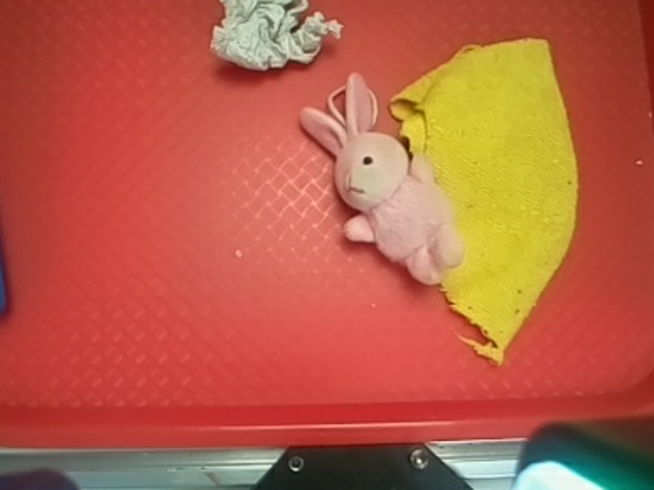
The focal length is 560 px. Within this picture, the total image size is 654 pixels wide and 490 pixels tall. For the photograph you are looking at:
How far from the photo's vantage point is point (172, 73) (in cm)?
30.2

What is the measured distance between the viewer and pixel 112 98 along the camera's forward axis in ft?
0.980

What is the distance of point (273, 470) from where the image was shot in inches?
10.16

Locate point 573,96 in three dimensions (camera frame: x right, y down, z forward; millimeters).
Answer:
(135, -81, 310)

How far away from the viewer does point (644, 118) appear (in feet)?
1.020

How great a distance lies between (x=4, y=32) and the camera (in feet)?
0.992

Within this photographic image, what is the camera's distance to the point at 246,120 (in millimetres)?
300

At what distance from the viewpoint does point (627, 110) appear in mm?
311

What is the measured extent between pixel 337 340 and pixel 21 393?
16.6 cm

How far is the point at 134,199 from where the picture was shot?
0.954 ft

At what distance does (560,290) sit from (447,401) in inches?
3.32

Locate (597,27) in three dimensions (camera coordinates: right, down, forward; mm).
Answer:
(151, -122, 318)

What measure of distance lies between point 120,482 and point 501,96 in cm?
27.2

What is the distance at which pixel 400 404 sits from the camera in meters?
0.278

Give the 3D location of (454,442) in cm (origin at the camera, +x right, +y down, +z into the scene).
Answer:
(6.5, 10.0, 27.6)

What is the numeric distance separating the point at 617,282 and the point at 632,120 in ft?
0.297

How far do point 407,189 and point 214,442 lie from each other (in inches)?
6.01
